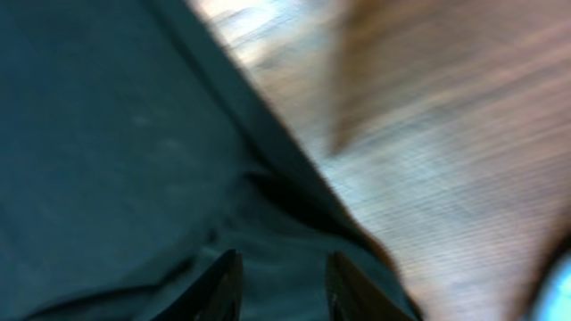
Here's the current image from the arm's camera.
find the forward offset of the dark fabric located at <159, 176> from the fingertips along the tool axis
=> ~0.046 m
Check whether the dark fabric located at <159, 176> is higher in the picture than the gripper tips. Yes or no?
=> Yes
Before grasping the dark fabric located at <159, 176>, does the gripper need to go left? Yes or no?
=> Yes
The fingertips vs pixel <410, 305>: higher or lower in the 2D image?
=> Higher
